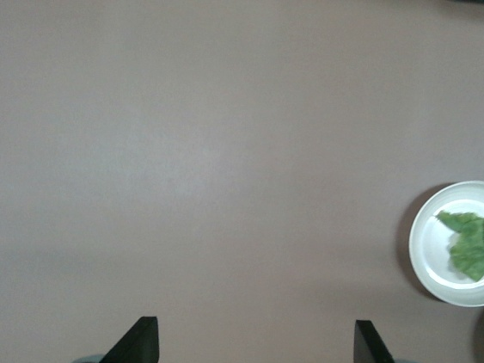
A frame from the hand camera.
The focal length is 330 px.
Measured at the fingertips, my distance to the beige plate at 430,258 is 0.447 m.
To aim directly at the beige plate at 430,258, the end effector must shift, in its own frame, down.
